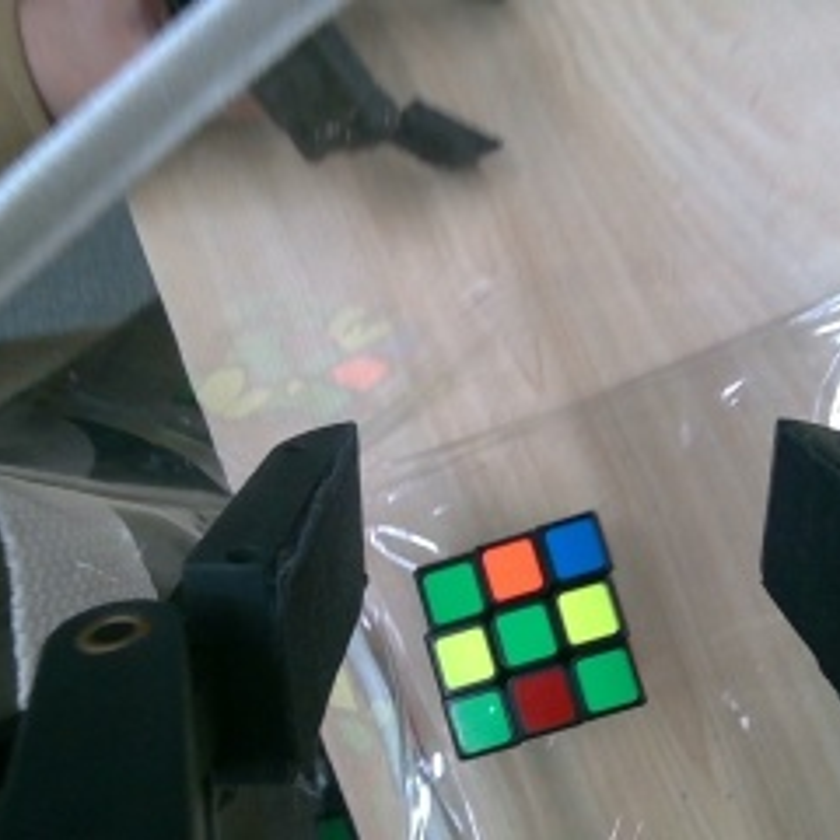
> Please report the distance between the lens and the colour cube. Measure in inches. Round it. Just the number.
9
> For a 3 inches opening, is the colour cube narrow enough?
yes
